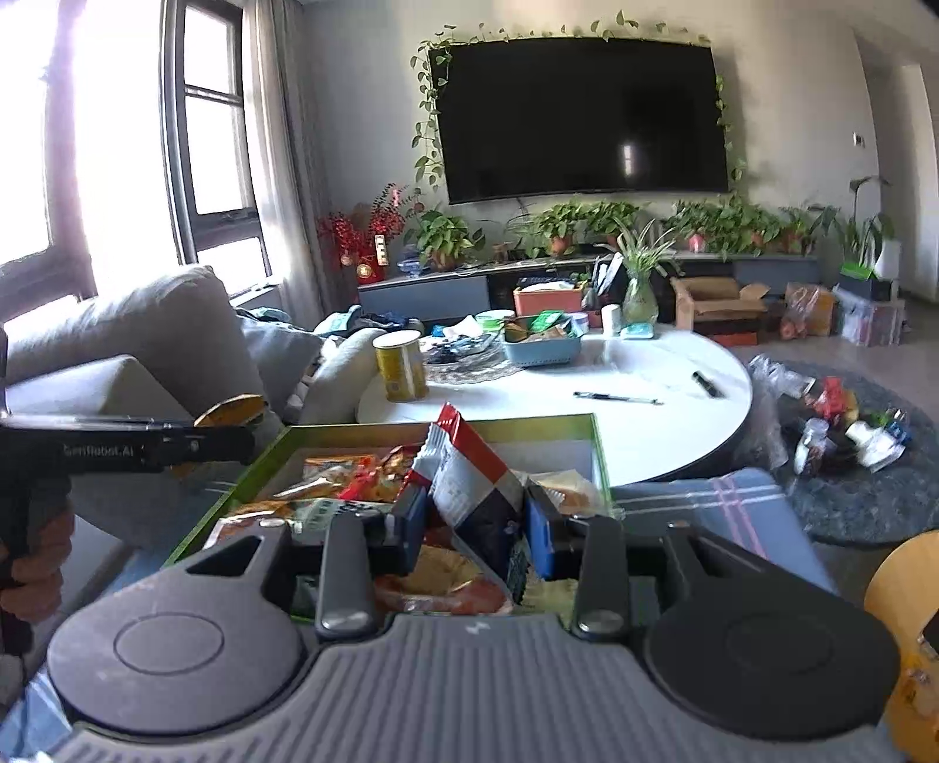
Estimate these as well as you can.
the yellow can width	0.081 m
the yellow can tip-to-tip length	0.131 m
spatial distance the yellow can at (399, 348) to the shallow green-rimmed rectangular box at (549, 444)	0.484 m
